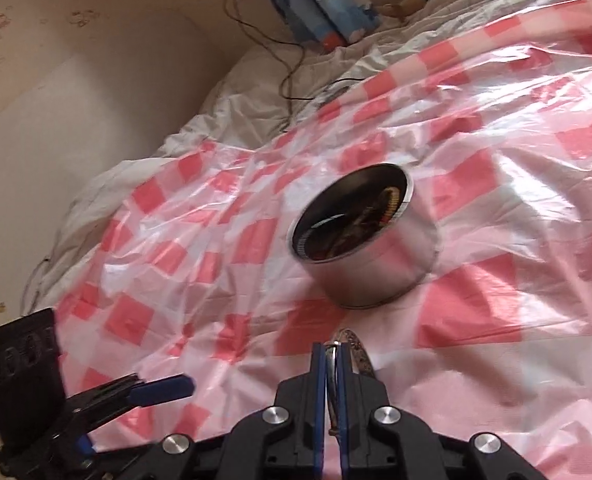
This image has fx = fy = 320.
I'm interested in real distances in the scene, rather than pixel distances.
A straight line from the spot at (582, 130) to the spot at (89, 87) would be 1115 mm long.
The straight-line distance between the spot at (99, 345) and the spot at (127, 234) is 182 mm.
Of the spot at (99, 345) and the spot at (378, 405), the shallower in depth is the spot at (378, 405).
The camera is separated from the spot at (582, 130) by 149 mm.
